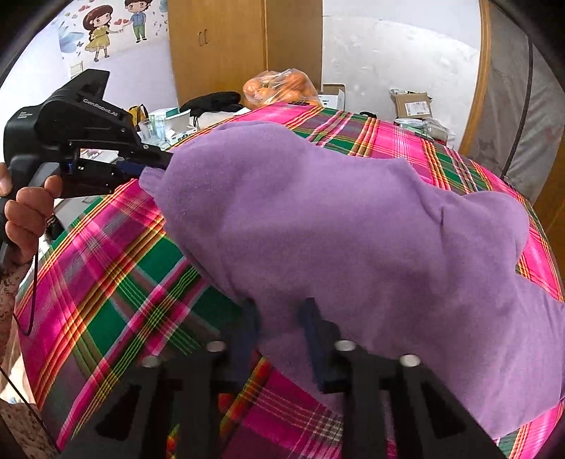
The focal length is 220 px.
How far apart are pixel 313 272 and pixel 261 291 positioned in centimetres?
3.3

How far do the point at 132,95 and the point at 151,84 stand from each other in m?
0.149

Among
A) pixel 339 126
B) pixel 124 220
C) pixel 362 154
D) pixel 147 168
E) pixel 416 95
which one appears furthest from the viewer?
pixel 416 95

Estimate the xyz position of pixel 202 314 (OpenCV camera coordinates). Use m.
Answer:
(-0.052, 0.045, 0.134)

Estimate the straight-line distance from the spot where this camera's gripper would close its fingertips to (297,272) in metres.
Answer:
0.024

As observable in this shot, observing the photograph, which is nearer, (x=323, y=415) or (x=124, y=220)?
(x=323, y=415)

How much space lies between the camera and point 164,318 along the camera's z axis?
0.430 ft

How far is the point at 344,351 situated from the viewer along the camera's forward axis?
73 mm

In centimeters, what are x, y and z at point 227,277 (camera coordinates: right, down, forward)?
(-3.3, 1.9, 13.4)

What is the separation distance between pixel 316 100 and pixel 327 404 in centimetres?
86.2

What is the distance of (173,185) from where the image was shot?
0.428ft

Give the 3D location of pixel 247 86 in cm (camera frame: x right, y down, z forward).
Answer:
(-12.7, -62.3, 66.1)

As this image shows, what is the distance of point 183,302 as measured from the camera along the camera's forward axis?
0.457ft

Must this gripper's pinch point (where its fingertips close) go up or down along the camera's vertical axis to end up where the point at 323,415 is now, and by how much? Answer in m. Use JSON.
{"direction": "down", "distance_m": 0.056}

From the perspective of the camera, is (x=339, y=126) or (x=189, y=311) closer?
(x=189, y=311)

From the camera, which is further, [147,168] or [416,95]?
[416,95]

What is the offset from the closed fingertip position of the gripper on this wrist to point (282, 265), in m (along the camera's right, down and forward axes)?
(0.000, -0.026, 0.001)

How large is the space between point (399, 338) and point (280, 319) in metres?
0.078

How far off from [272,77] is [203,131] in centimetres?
50.0

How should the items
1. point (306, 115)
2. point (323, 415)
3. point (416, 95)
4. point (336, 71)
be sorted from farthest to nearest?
point (336, 71)
point (416, 95)
point (306, 115)
point (323, 415)

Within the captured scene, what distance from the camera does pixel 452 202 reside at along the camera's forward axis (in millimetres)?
152

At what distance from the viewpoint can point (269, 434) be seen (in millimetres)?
85

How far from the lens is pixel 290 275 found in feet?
0.421

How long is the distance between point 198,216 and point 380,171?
17.5 cm

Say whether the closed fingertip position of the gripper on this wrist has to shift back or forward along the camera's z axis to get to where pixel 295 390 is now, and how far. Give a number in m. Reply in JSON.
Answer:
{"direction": "back", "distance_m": 0.027}

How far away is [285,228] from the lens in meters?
0.138

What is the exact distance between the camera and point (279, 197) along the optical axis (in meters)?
0.153
